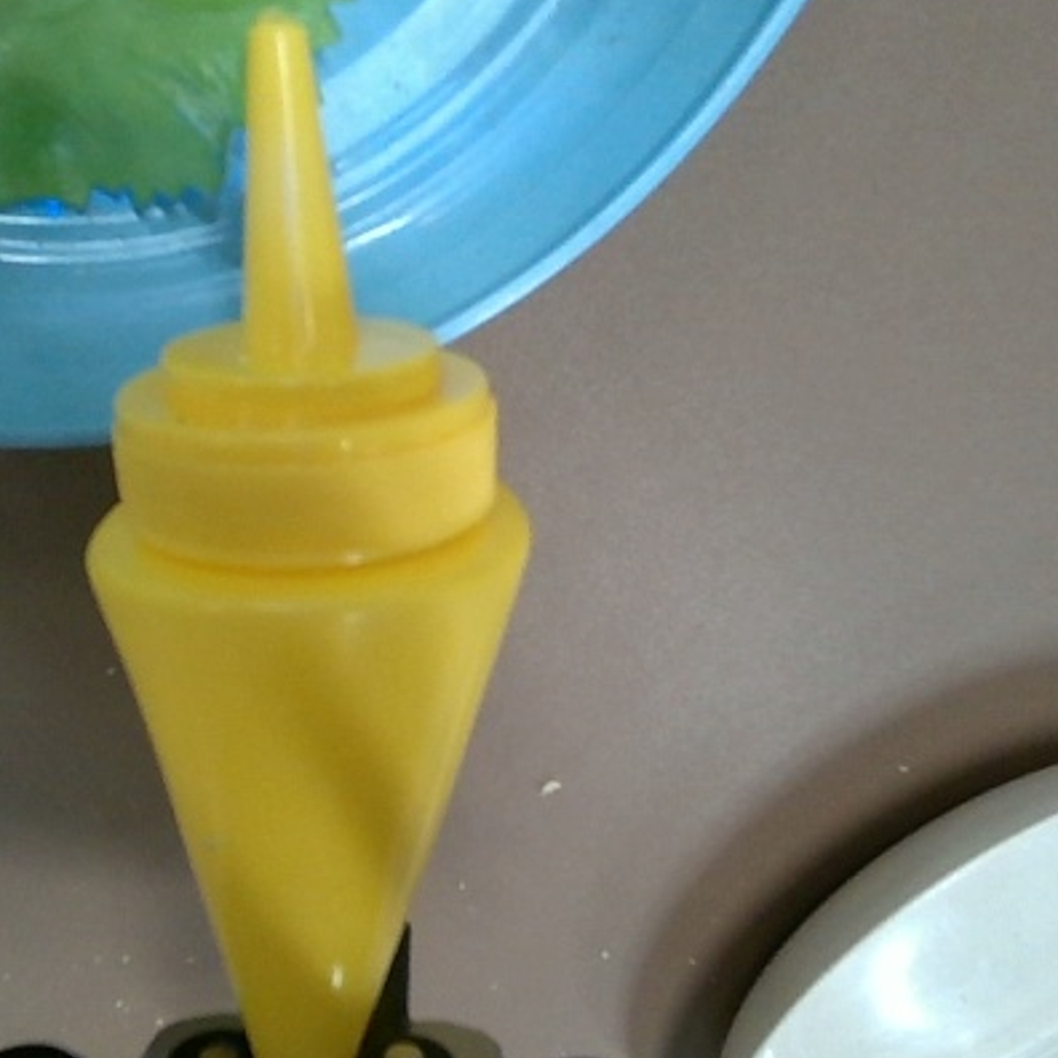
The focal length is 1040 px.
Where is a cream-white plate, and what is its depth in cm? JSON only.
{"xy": [1048, 955], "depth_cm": 31.8}
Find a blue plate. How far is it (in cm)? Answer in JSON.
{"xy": [514, 100], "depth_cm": 13.4}
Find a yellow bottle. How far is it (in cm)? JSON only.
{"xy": [308, 559], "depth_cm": 8.6}
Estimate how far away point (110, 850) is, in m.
0.20
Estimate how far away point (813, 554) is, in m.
0.21
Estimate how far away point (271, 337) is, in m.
0.09
